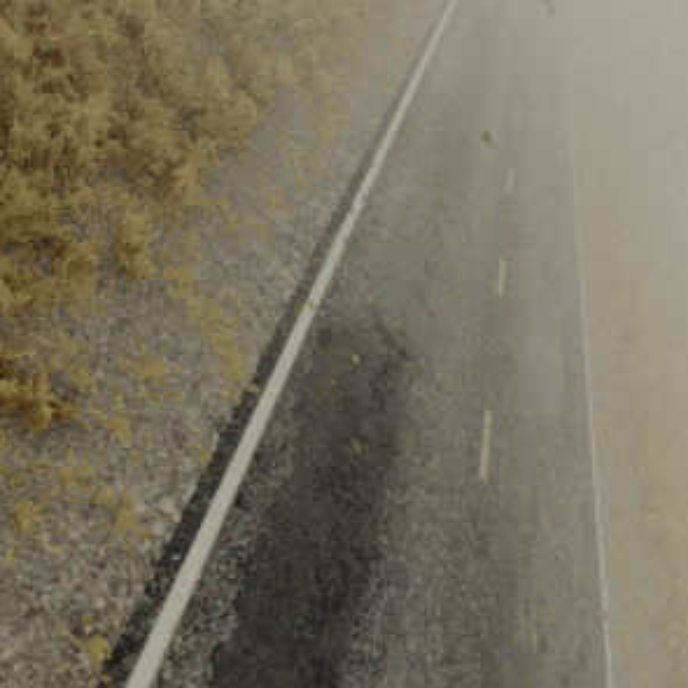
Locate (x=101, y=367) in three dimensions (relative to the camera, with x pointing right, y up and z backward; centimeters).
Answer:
(-221, -21, -694)

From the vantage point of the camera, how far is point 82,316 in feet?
23.1

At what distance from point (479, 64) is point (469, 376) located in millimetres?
13961

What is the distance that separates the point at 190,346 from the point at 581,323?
13.2m

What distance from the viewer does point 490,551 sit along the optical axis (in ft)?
33.1

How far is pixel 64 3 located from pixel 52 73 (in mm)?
1194

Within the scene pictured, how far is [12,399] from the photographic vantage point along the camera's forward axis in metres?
5.93

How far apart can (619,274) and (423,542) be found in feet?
60.5

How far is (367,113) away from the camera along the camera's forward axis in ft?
47.8

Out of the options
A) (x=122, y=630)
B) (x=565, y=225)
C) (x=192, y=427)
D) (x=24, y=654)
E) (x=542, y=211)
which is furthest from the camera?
(x=565, y=225)

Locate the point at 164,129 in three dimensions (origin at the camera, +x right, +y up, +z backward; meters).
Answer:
(-1.93, 2.33, -8.12)

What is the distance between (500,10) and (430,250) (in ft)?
66.6

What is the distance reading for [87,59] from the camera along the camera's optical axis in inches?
322

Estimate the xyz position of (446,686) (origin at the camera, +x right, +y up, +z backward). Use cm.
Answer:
(113, -371, -811)

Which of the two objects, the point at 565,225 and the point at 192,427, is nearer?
the point at 192,427

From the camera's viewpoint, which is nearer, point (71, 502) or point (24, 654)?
point (24, 654)

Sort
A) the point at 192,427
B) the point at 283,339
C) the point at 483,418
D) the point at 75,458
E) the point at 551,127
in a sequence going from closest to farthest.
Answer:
the point at 75,458 < the point at 192,427 < the point at 283,339 < the point at 483,418 < the point at 551,127

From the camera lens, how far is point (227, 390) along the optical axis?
8.01 meters

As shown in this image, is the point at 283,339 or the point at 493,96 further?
the point at 493,96

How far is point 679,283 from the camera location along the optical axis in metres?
32.0

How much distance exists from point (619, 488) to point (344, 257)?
882 centimetres

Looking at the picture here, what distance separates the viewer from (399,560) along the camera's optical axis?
27.9 feet

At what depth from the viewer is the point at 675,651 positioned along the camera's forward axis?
14147mm
